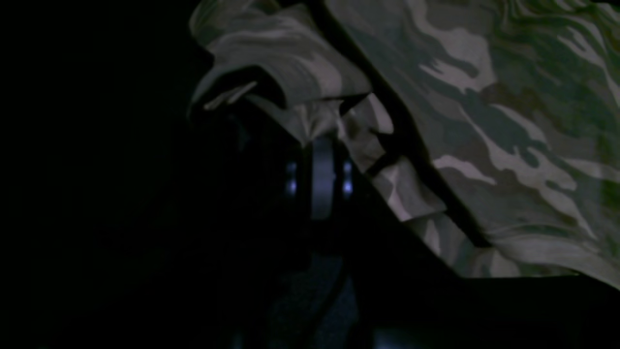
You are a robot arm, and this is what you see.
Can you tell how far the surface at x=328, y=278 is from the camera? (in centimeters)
Depth: 15.9 centimeters.
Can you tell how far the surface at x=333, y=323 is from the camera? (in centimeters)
Depth: 15.5 centimeters.
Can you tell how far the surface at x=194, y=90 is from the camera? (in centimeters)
Depth: 18.3 centimeters.
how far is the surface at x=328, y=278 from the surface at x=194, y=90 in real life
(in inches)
The distance is about 6.1 inches.
